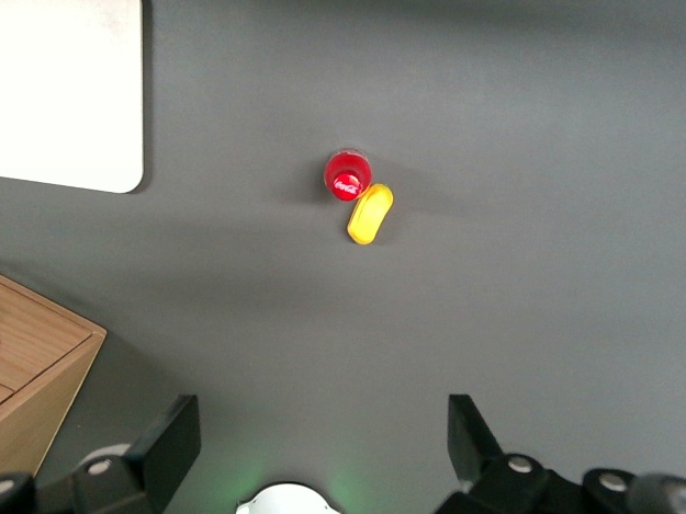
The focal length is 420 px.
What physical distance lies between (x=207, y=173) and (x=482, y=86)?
14.58 inches

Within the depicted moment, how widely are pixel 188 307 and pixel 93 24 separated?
0.381 m

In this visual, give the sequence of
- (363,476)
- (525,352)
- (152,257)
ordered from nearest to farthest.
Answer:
(152,257) → (525,352) → (363,476)

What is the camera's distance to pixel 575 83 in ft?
1.720

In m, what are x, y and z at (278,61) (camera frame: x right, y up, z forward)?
(-0.080, 0.241, 0.520)

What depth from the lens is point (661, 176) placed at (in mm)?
559

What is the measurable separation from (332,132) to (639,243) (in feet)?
1.495

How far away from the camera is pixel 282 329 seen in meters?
0.632

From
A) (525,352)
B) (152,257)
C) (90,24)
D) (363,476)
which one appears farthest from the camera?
(363,476)

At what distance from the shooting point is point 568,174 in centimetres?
55.9

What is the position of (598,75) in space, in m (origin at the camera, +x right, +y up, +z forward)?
(0.319, 0.228, 0.521)

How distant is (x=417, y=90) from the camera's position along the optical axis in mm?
528

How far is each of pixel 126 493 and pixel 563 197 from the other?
23.90 inches

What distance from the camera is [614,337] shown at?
633 millimetres

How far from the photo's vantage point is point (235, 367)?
0.653 m

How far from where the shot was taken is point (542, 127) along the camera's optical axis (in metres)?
0.541

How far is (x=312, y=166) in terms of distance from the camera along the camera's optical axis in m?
0.558

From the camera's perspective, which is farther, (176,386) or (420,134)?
(176,386)

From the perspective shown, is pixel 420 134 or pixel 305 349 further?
pixel 305 349

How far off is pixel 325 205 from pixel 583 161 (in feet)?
1.136

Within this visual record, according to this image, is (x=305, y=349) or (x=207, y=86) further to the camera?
(x=305, y=349)

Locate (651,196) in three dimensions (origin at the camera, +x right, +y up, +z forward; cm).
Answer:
(41.9, 8.2, 56.7)

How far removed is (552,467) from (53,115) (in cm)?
92.2
